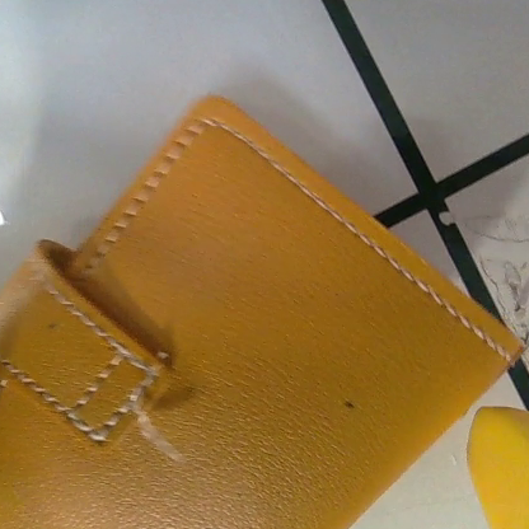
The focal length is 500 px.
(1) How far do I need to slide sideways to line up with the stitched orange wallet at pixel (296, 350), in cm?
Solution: Probably 1.4 centimetres right.
